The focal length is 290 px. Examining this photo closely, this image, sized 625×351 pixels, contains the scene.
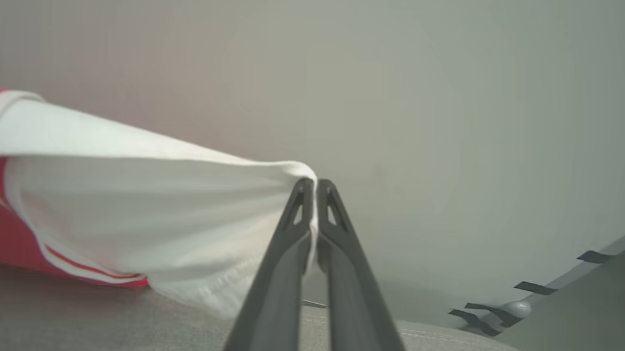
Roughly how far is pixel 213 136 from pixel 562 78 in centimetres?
28.3

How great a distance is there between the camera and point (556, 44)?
20.7 cm

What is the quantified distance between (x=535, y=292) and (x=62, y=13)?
0.552 m

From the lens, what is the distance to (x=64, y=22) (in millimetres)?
201

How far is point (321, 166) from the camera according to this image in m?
0.261

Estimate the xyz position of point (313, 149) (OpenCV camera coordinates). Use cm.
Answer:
(0.1, -2.2, 24.9)

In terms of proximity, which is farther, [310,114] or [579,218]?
[579,218]

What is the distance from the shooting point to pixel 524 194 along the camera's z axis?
26.0 centimetres

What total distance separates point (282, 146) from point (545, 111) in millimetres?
211

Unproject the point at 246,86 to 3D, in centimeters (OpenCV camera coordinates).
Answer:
(-5.1, -6.8, 21.8)

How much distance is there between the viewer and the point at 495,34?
0.671 ft

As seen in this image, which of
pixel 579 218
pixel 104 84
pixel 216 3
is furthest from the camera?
pixel 579 218

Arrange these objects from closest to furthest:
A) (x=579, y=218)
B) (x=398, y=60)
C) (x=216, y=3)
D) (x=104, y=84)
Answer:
(x=216, y=3), (x=398, y=60), (x=104, y=84), (x=579, y=218)

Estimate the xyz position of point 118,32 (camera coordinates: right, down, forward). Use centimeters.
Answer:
(-14.3, -10.5, 20.1)

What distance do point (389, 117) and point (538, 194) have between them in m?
0.159

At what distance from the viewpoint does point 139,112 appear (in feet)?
0.808

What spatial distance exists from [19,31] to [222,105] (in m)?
0.171

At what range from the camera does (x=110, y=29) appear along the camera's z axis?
0.200 meters

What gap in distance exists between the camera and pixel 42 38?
21.1 cm

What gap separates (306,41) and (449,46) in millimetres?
104

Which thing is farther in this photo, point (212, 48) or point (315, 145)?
point (315, 145)

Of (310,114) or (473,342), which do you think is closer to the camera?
(310,114)

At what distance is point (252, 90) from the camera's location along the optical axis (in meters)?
0.220
